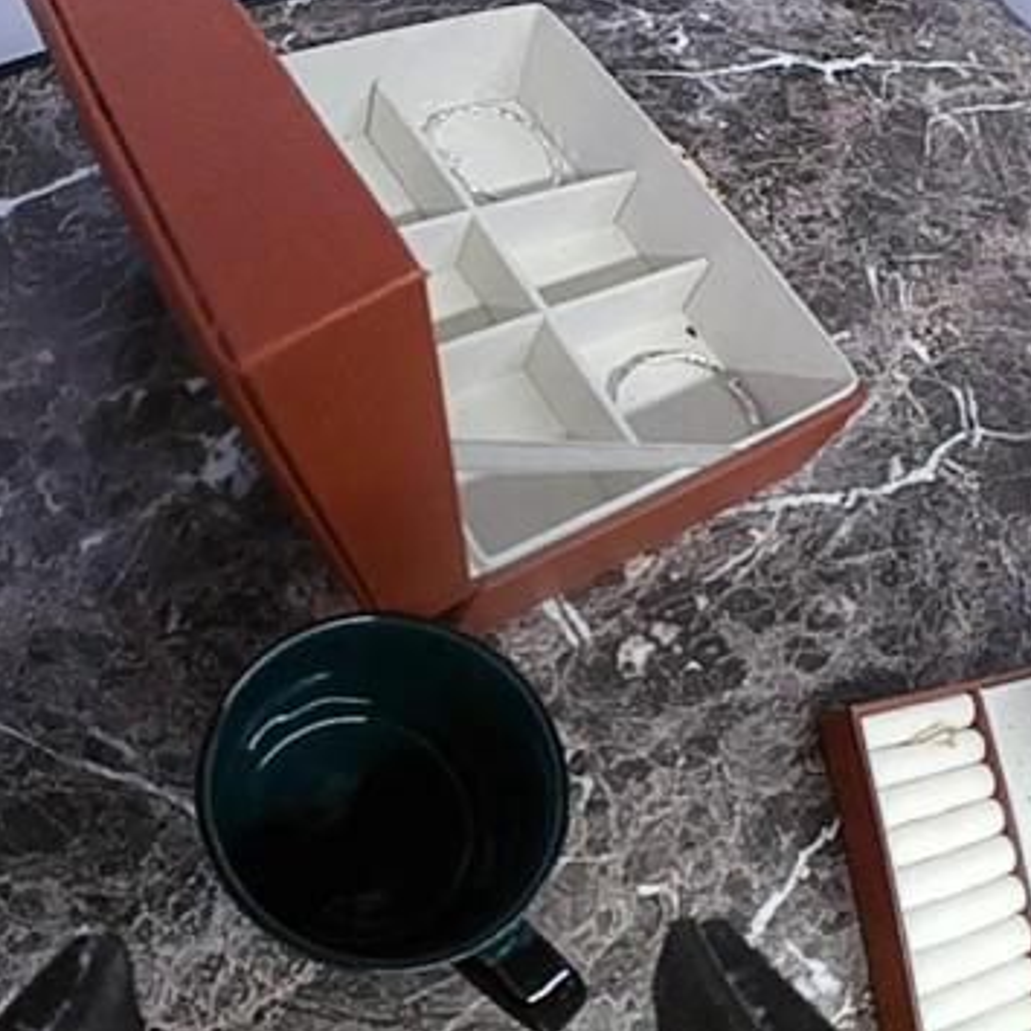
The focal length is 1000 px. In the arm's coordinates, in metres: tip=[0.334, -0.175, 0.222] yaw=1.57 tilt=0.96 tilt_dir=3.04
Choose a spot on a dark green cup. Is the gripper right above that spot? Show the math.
Dark green cup: pixel (381, 779)
Going straight down, the gripper lands at: (303, 986)
Gap right in the picture ≈ 0.024 m
Gap up in the picture ≈ 0.065 m
Picture right, in the arm's axes = (cos(yaw), sin(yaw)) = (cos(1.57), sin(1.57)) = (0.001, 1.000)
Picture up, in the arm's axes = (-sin(yaw), cos(yaw)) = (-1.000, 0.001)
Move = gap right · picture right + gap up · picture up = 0.024 · (0.001, 1.000) + 0.065 · (-1.000, 0.001) = (-0.065, 0.024) m
Goal = tip + move = (0.334, -0.175) + (-0.065, 0.024) = (0.269, -0.151) m
Distance to move = √((-0.065)² + 0.024²) = 0.069 m
Lined up (within 0.02 m)? 0.069 ≥ 0.02, so no
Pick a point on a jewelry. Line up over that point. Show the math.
Jewelry: pixel (550, 149)
Going straight down, the gripper lands at: (303, 986)
Gap right in the picture ≈ 0.104 m
Gap up in the picture ≈ 0.346 m
Picture right, in the arm's axes = (cos(yaw), sin(yaw)) = (cos(1.57), sin(1.57)) = (0.001, 1.000)
Picture up, in the arm's axes = (-sin(yaw), cos(yaw)) = (-1.000, 0.001)
Move = gap right · picture right + gap up · picture up = 0.104 · (0.001, 1.000) + 0.346 · (-1.000, 0.001) = (-0.346, 0.104) m
Goal = tip + move = (0.334, -0.175) + (-0.346, 0.104) = (-0.012, -0.071) m
Distance to move = √((-0.346)² + 0.104²) = 0.361 m
Lined up before the move (within 0.02 m)? 0.361 ≥ 0.02, so no
